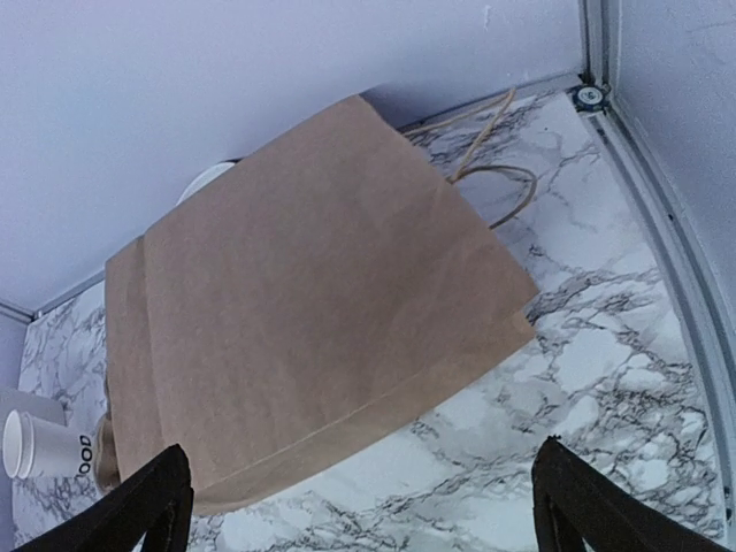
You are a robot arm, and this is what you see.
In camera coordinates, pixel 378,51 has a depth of 34 cm.
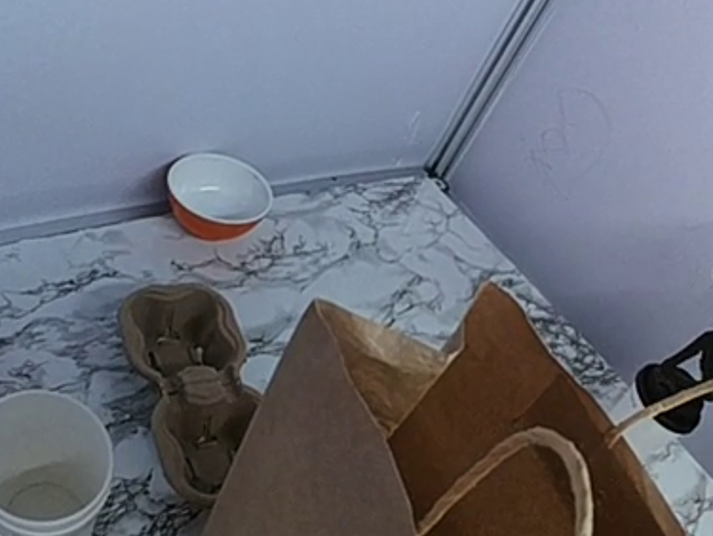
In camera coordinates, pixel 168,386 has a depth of 50 cm.
